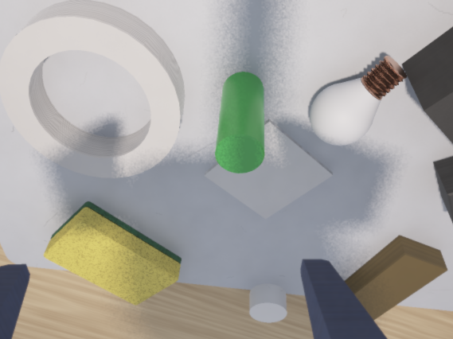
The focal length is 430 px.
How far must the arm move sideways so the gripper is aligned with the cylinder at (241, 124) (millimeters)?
right: 33 millimeters

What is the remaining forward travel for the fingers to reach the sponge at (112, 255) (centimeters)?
18.0 centimeters

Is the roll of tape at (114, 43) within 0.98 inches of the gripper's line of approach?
no

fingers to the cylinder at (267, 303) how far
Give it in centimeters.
30.7 centimeters

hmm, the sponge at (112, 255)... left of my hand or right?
left

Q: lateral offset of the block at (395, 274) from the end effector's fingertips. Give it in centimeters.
right: 17.4 centimeters

